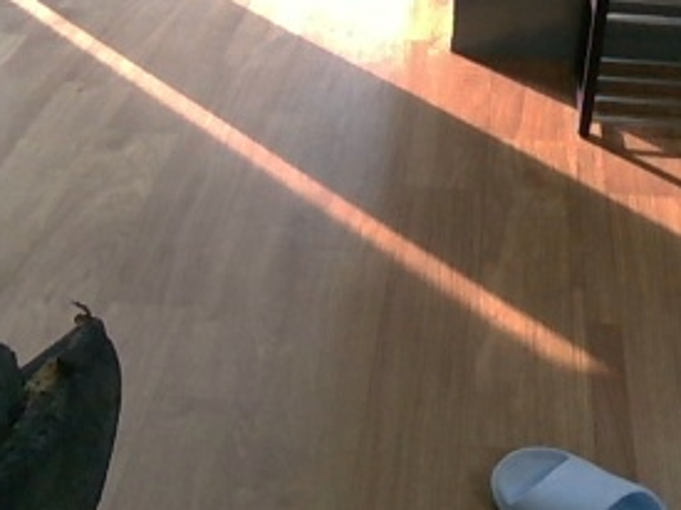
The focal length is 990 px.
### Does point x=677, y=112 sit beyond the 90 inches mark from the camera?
no

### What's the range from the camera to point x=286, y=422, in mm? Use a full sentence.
From the lens, point x=286, y=422 is about 915 millimetres away.

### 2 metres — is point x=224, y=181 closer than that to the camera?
yes

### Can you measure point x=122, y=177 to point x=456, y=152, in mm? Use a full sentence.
Point x=456, y=152 lies at a distance from point x=122, y=177 of about 412 millimetres.

